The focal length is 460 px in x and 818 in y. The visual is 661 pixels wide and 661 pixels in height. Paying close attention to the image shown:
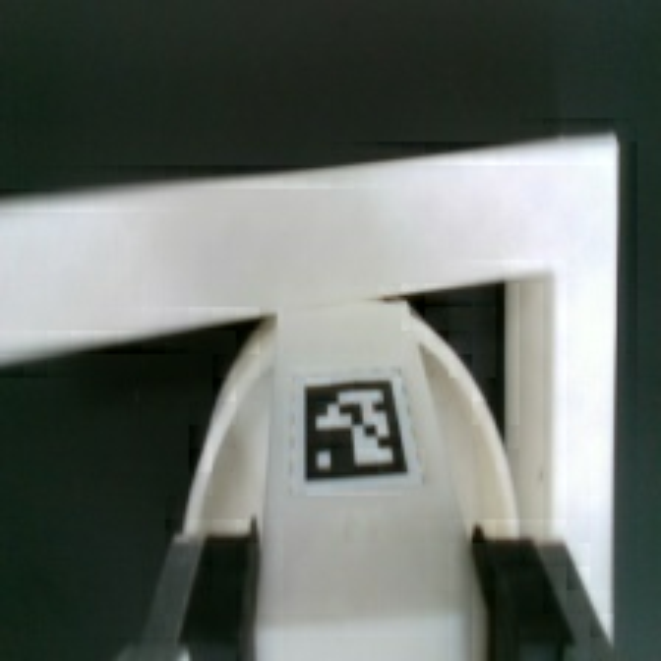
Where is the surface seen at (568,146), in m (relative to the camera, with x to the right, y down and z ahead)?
(0.065, -0.028, 0.131)

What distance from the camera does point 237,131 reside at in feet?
0.485

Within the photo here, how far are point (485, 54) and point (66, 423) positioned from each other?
0.153 meters

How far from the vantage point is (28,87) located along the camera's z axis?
0.139m

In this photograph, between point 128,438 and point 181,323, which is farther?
point 128,438

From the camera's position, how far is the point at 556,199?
0.431 feet

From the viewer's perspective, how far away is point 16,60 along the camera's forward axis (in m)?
0.138

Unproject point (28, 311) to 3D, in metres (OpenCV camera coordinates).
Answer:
(-0.077, -0.002, 0.117)

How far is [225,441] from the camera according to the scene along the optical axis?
0.469 feet

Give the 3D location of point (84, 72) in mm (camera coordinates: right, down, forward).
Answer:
(-76, -43, 141)

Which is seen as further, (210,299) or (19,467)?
(19,467)

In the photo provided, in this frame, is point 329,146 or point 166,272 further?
point 329,146

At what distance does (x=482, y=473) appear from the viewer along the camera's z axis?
0.476 ft

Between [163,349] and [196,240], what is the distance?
41 mm

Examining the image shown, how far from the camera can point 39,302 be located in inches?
4.62

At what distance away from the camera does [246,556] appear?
0.255ft

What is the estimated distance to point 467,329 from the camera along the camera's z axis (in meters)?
0.163

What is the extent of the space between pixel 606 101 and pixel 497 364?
0.205 ft

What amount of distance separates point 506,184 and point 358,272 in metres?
0.043

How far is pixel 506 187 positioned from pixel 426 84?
38 mm
